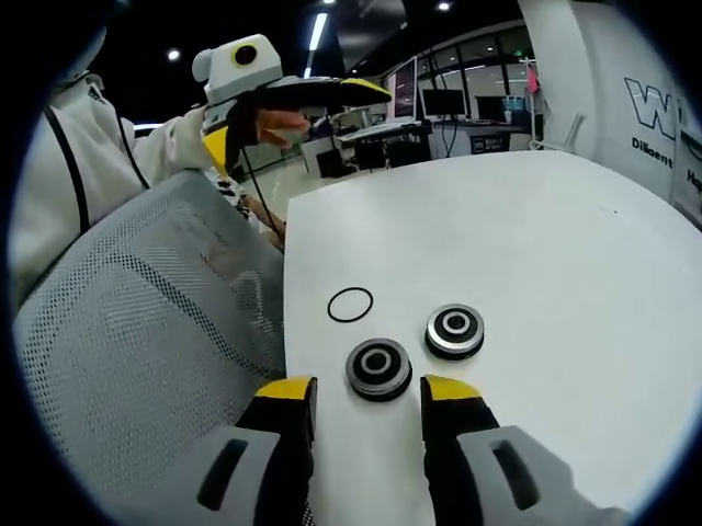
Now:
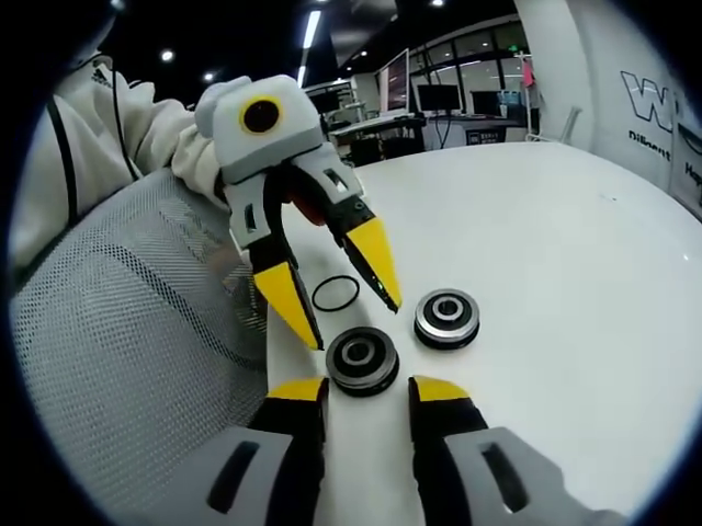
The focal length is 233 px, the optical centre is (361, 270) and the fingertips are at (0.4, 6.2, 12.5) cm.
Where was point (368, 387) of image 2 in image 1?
[385, 393]
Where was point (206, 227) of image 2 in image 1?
[217, 229]
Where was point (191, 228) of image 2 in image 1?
[202, 231]
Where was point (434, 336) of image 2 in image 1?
[444, 348]
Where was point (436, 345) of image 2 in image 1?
[445, 356]
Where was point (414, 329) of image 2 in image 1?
[425, 340]
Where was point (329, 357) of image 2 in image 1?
[349, 366]
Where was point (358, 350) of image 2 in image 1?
[375, 359]
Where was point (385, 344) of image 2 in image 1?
[400, 354]
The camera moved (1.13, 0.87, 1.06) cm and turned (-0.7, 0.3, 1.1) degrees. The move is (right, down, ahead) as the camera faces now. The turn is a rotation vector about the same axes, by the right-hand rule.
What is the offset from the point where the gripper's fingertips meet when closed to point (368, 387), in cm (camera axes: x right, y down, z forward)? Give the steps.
Same point in image 1: (385, 393)
Lens distortion: too large to triangulate
Estimated depth ~ 11.7 cm
Right of the camera ~ 0.4 cm
Down from the camera ~ 6.5 cm
From the fingertips = (right, down, depth) - fingertips = (0.4, 6.5, 11.7) - (0.4, 6.2, 12.5) = (0.0, 0.3, -0.8) cm
Between the fingers? yes
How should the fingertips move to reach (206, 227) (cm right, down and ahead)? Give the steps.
Same point in image 1: (217, 229)
Lens distortion: too large to triangulate
Estimated depth ~ 23.0 cm
Right of the camera ~ -18.3 cm
Down from the camera ~ -5.1 cm
From the fingertips = (right, down, depth) - fingertips = (-18.3, -5.1, 23.0) - (0.4, 6.2, 12.5) = (-18.7, -11.3, 10.5) cm
Between the fingers? no
